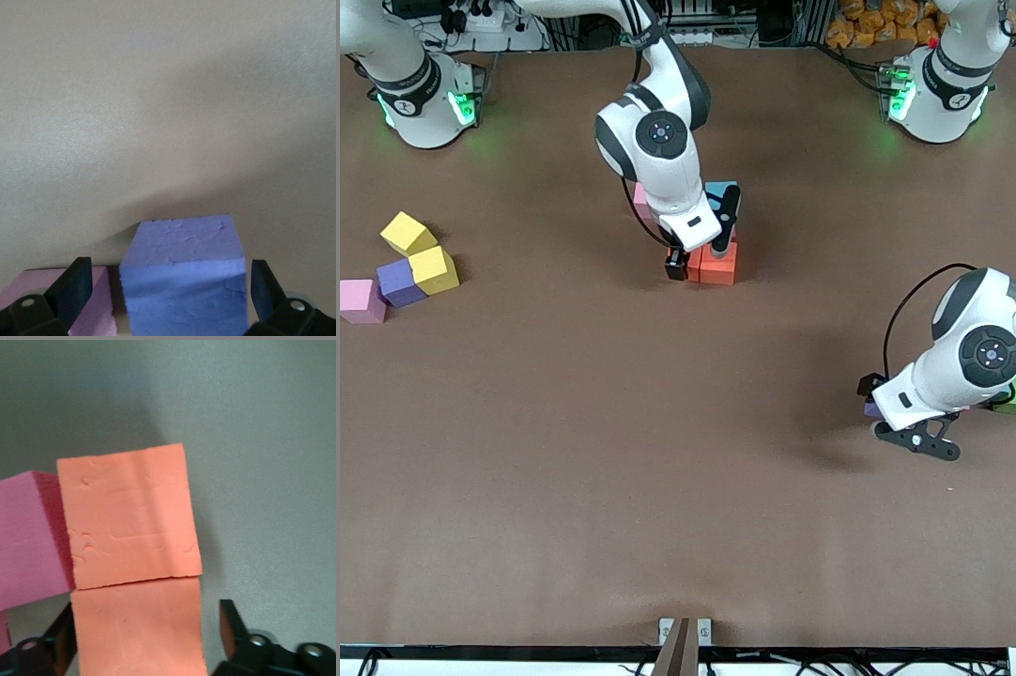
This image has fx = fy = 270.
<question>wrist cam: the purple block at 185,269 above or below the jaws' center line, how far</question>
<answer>Jog 1.7 cm up.</answer>
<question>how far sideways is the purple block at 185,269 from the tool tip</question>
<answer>Something like 0.9 cm right.</answer>
